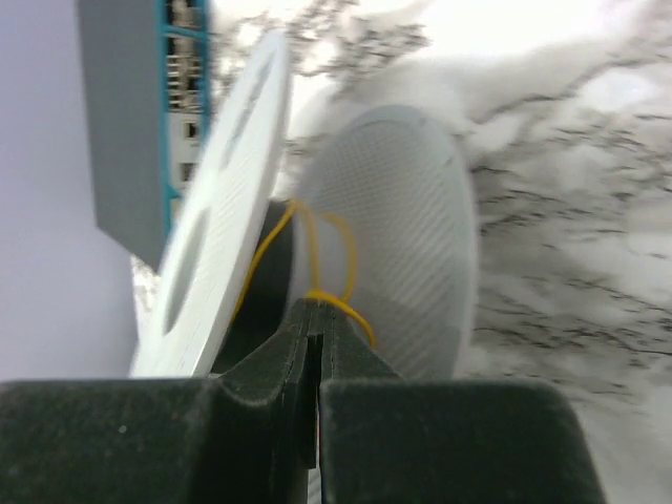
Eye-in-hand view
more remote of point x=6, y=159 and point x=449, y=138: Point x=6, y=159
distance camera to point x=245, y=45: 30.6 centimetres
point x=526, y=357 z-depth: 17.0 centimetres
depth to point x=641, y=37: 12.8 centimetres
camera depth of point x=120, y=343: 68.5 centimetres
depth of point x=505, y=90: 16.3 centimetres
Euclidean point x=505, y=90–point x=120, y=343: 71.2 centimetres
